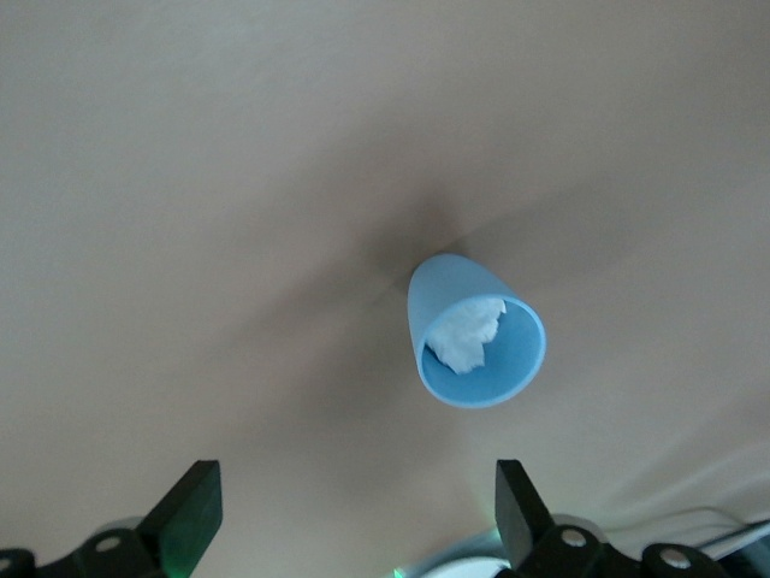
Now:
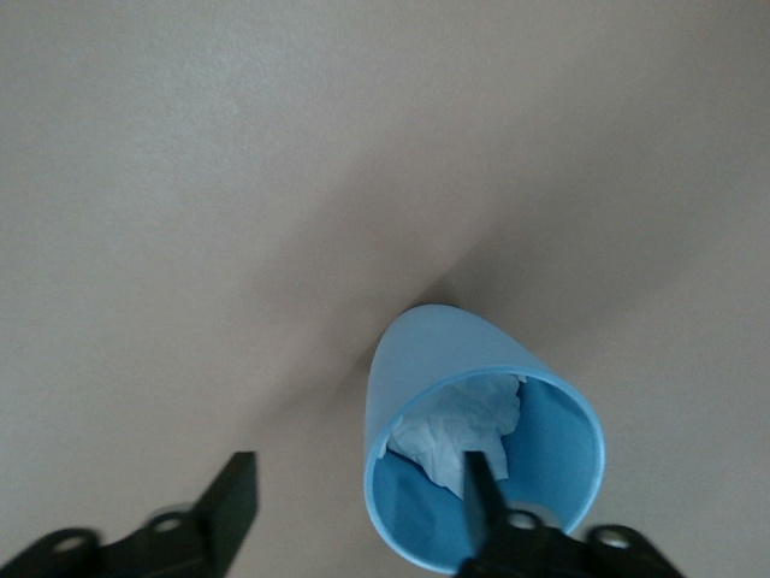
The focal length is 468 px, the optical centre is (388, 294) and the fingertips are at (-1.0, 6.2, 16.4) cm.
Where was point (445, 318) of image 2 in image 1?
[458, 265]
